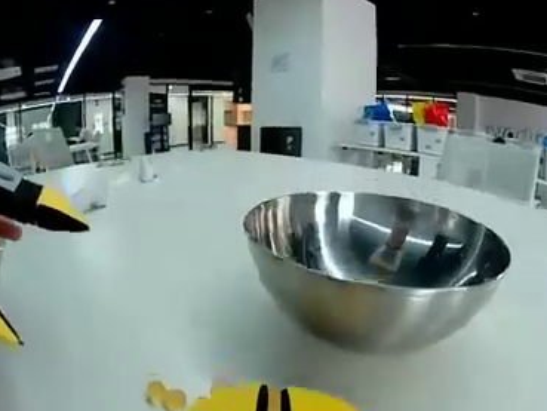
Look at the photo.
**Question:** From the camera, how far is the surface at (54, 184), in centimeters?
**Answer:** 95.3 centimeters

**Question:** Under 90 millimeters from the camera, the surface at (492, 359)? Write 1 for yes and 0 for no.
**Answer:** 0

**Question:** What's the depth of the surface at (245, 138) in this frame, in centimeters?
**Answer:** 382.5 centimeters

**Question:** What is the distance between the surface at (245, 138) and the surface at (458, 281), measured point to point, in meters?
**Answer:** 3.763 meters

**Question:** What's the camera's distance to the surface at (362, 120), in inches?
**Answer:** 107.1 inches

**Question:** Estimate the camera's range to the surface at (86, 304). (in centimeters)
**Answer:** 26.3 centimeters

